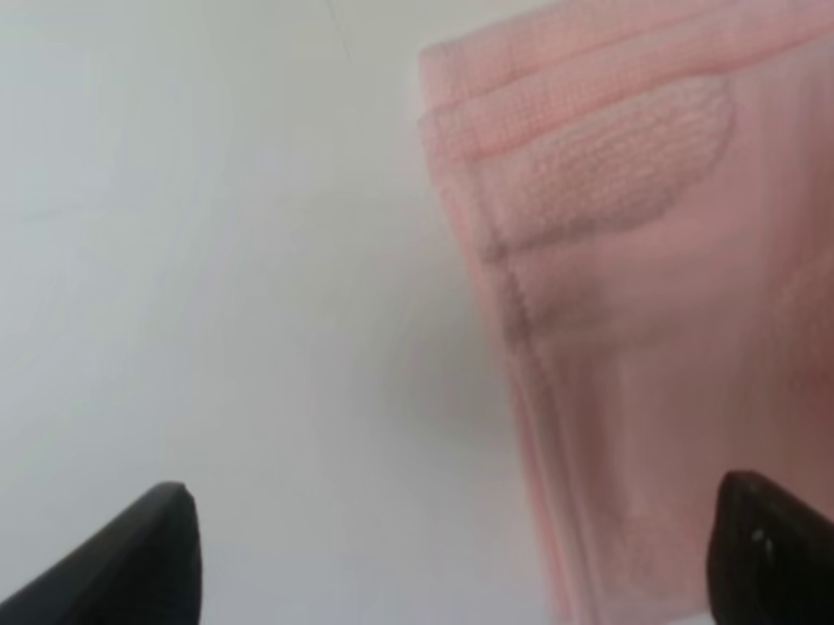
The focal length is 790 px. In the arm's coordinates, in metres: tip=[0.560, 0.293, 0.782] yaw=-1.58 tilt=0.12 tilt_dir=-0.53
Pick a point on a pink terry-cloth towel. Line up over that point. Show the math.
Pink terry-cloth towel: pixel (630, 152)
Spot straight below the gripper: (426, 397)
Offset right in the image ≈ 0.039 m
Offset up in the image ≈ 0.050 m
Image right, in the arm's axes = (cos(yaw), sin(yaw)) = (cos(-1.58), sin(-1.58)) = (-0.009, -1.000)
Image up, in the arm's axes = (-sin(yaw), cos(yaw)) = (1.000, -0.009)
Move = offset right × image right + offset up × image up = 0.039 × (-0.009, -1.000) + 0.050 × (1.000, -0.009) = (0.050, -0.039) m
Target = tip + move = (0.560, 0.293) + (0.050, -0.039) = (0.610, 0.254) m
Length of the move = √(0.050² + (-0.039)²) = 0.063 m
Lined up before moving (within 0.02 m)? 0.063 ≥ 0.02, so no
